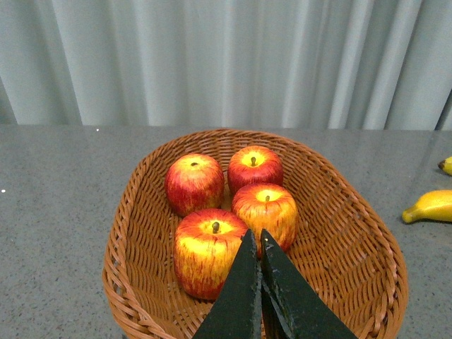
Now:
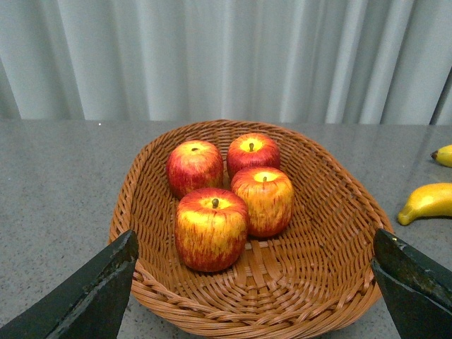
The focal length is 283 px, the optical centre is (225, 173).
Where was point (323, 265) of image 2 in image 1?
[329, 290]
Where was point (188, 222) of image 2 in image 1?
[187, 250]
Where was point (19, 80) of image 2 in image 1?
[15, 85]
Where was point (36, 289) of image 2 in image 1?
[28, 317]
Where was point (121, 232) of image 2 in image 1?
[116, 260]
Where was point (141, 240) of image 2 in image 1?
[138, 266]
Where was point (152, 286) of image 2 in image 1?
[149, 327]
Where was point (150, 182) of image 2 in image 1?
[147, 199]
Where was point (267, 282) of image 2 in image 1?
hidden
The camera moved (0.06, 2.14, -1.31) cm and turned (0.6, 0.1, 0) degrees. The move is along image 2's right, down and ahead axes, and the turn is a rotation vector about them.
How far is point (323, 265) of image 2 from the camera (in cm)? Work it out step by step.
Match in image 1: (329, 290)
Lens distortion: small
Without the rotation = (329, 290) rotated by (-0.6, -0.1, 0) degrees = (329, 293)
Parallax in y = 293 − 265 = 28 px
Pixels from centre = 293 − 173 = 120 px
Depth = (focal length × move down − pixels from centre × move ahead) / parallax = (283 × 2.14 − 120 × (-1.31)) / 28 = (605.62 − (-157.2)) / 28 = 762.82 / 28 = 27.2 cm
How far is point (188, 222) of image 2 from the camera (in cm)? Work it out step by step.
Match in image 1: (187, 250)
Lens distortion: small
Without the rotation = (187, 250) rotated by (-0.6, -0.1, 0) degrees = (186, 253)
Parallax in y = 253 − 222 = 31 px
Pixels from centre = 253 − 173 = 80 px
Depth = (focal length × move down − pixels from centre × move ahead) / parallax = (283 × 2.14 − 80 × (-1.31)) / 31 = (605.62 − (-104.8)) / 31 = 710.42 / 31 = 22.9 cm
